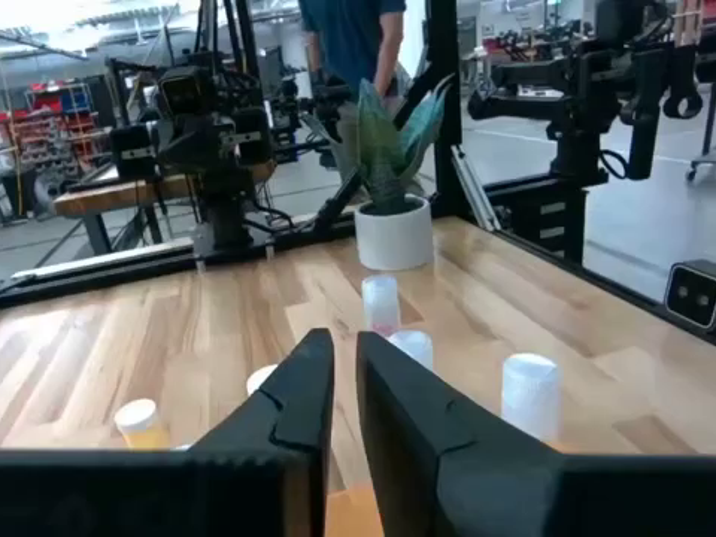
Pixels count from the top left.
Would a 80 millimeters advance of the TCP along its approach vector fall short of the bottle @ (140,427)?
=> yes
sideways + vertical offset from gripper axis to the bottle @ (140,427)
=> 116 millimeters to the left; 143 millimeters down
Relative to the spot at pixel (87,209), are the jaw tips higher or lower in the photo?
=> lower
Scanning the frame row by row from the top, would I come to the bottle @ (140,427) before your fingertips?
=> no
